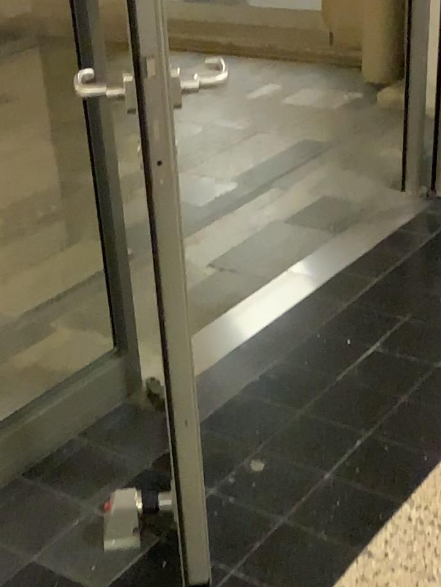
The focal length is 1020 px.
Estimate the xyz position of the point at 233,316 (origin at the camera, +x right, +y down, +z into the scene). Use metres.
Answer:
(0.04, 0.07, 3.21)

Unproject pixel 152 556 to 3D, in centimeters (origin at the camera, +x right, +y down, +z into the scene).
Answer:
(-15, 58, 221)

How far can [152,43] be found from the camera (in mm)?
1574

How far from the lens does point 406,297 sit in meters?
3.27

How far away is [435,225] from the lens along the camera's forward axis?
12.4ft

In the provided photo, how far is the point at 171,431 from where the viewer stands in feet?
7.20

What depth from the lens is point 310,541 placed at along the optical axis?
2.24 m

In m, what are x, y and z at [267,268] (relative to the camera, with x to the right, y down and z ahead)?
(0.16, -0.08, 3.54)

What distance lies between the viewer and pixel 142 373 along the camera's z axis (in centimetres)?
277

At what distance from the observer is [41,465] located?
2563 millimetres

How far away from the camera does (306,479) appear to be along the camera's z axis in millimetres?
2443

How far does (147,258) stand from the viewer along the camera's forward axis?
1750 mm
